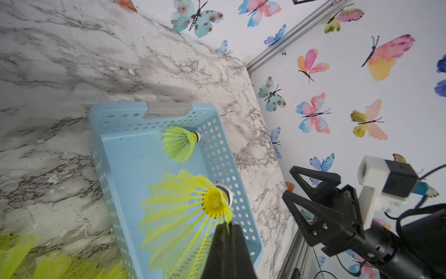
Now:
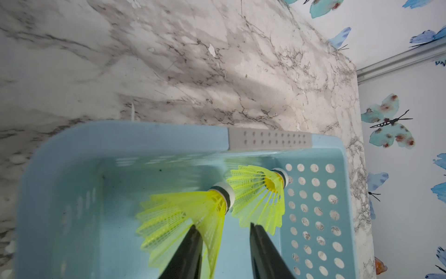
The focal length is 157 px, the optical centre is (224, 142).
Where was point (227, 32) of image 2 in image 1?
[139, 59]
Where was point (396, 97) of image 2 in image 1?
[271, 78]
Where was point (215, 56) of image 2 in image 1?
[134, 74]
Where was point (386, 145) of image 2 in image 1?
[274, 109]
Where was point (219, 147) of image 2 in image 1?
[139, 108]
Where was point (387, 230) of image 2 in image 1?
[288, 161]
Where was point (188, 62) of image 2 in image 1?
[117, 80]
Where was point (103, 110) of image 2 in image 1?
[75, 113]
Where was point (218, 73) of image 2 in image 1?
[139, 83]
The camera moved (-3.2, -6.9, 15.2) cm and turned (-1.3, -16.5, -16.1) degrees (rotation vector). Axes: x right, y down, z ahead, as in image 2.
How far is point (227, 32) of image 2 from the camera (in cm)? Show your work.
In image 1: (139, 59)
Lens distortion: small, but non-square pixels can throw off triangulation
Depth: about 19.3 cm
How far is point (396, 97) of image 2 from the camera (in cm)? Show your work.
In image 1: (271, 78)
Lens distortion: small, but non-square pixels can throw off triangulation
Depth: about 45.7 cm
